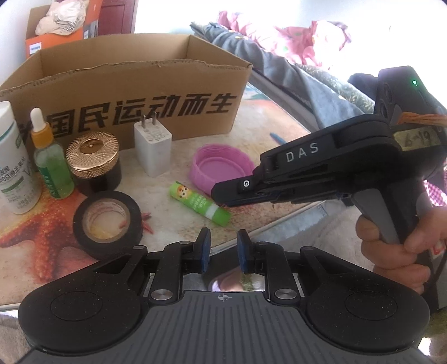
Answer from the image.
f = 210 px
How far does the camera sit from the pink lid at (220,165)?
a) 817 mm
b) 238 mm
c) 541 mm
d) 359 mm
b
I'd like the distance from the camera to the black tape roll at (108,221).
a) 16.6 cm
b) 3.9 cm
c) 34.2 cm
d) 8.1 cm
a
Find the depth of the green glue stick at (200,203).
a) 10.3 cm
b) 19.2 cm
b
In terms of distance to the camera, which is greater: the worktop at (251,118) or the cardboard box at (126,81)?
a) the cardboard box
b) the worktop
b
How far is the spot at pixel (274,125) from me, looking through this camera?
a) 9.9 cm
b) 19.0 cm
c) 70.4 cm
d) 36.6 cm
d
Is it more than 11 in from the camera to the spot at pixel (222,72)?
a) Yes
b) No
b
